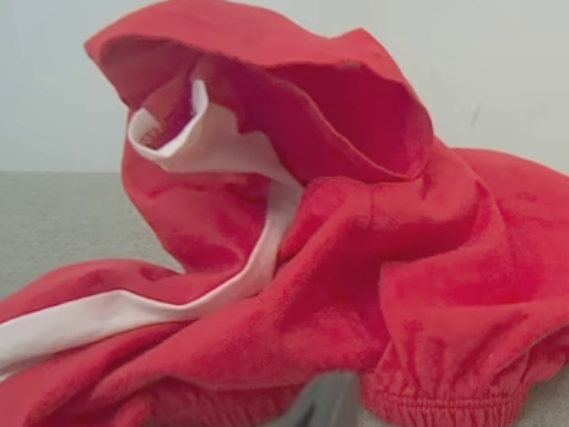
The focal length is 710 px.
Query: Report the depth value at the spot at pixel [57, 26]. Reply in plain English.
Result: The spot at pixel [57, 26] has a depth from the camera of 0.760 m.
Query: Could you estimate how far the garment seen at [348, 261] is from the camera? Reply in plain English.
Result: The garment seen at [348, 261] sits 0.246 m from the camera.
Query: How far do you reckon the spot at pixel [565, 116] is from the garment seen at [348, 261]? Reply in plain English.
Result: The garment seen at [348, 261] lies at a distance from the spot at pixel [565, 116] of about 0.415 m.
